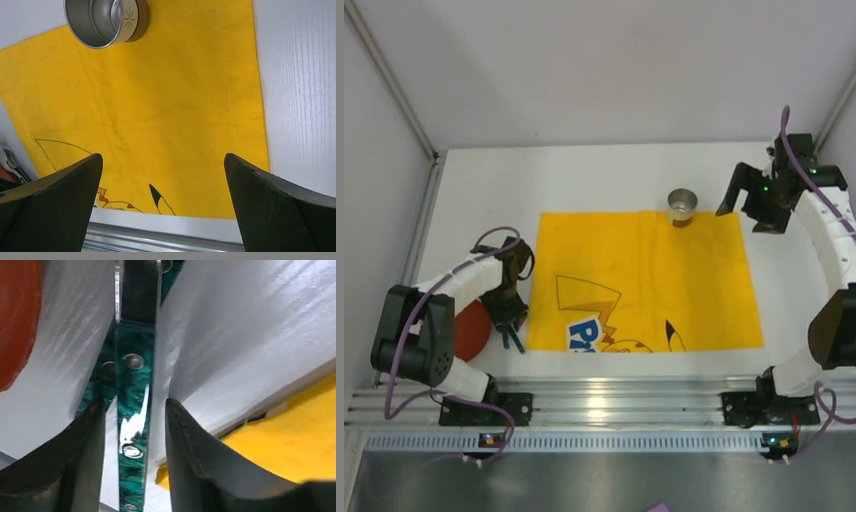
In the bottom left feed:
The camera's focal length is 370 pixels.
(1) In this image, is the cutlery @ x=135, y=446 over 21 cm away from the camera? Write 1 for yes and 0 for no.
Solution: 0
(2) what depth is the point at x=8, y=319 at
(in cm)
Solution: 12.5 cm
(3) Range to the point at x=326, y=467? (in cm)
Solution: 16.3 cm
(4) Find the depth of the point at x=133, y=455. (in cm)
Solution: 14.7 cm
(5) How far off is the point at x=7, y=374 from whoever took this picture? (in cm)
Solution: 13.1 cm
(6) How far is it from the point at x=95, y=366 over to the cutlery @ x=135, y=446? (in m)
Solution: 0.034 m
